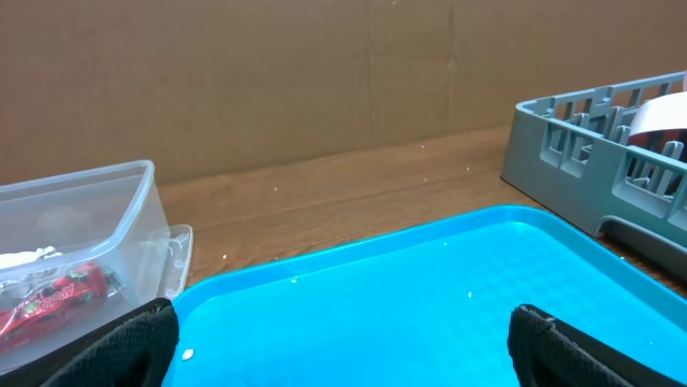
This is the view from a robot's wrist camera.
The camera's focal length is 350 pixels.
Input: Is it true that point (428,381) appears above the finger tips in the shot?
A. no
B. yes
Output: A. no
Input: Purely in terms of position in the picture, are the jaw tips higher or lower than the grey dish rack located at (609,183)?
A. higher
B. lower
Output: B. lower
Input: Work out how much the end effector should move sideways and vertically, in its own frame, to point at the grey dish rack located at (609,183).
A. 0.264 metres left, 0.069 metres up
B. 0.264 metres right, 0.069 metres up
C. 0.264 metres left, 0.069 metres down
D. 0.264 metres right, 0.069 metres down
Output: D. 0.264 metres right, 0.069 metres down
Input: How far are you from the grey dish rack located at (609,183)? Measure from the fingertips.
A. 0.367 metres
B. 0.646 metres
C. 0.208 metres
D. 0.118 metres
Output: A. 0.367 metres
